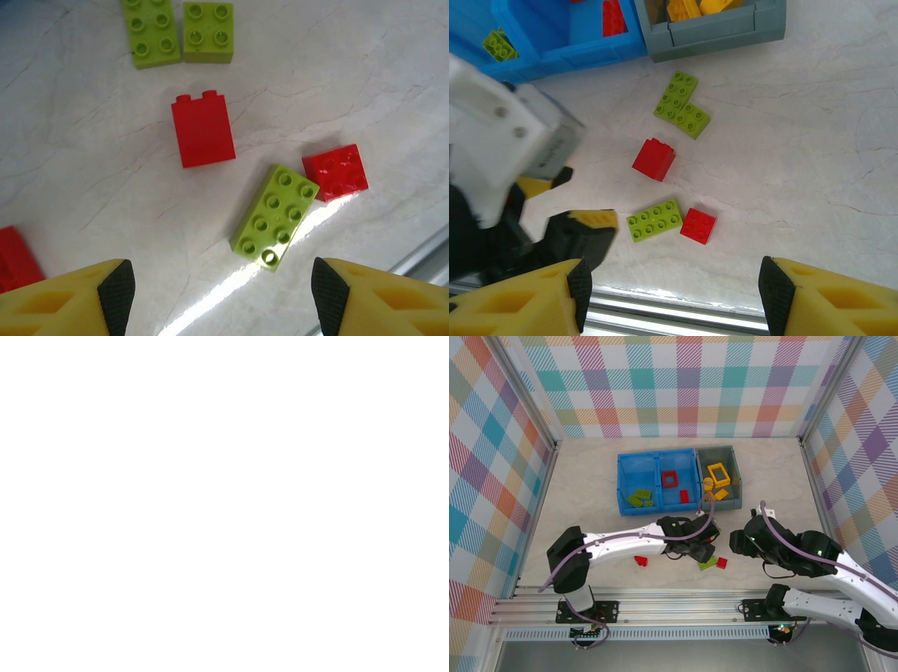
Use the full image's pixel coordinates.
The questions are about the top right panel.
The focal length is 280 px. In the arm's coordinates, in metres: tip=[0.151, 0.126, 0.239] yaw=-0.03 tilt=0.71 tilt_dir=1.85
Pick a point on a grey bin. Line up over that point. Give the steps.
Grey bin: at (716, 30)
Where the gripper would land: (726, 240)
Offset right in the picture ≈ 0.006 m (measured parallel to the ground, though from here the point appears left of the landing spot)
Offset up in the picture ≈ 0.224 m
Picture right, in the arm's axes = (cos(yaw), sin(yaw)) = (cos(-0.03), sin(-0.03)) = (1.000, -0.030)
Picture up, in the arm's axes = (-sin(yaw), cos(yaw)) = (0.030, 1.000)
Move = offset right * picture right + offset up * picture up = 0.006 * (1.000, -0.030) + 0.224 * (0.030, 1.000) = (0.013, 0.224) m
Goal = tip + move = (0.151, 0.126) + (0.013, 0.224) = (0.164, 0.350) m
Length of the move = sqrt(0.013^2 + 0.224^2) = 0.224 m
Lined up before the move (within 0.02 m)? 0.224 >= 0.02, so no
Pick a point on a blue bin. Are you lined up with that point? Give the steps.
Blue bin: at (589, 50)
Where the gripper would land: (726, 240)
Offset right in the picture ≈ -0.150 m
Offset up in the picture ≈ 0.232 m
Picture right, in the arm's axes = (cos(yaw), sin(yaw)) = (cos(-0.03), sin(-0.03)) = (1.000, -0.030)
Picture up, in the arm's axes = (-sin(yaw), cos(yaw)) = (0.030, 1.000)
Move = offset right * picture right + offset up * picture up = -0.150 * (1.000, -0.030) + 0.232 * (0.030, 1.000) = (-0.143, 0.237) m
Goal = tip + move = (0.151, 0.126) + (-0.143, 0.237) = (0.008, 0.363) m
Length of the move = sqrt((-0.143)^2 + 0.237^2) = 0.277 m
Lined up (within 0.02 m)? 0.277 >= 0.02, so no
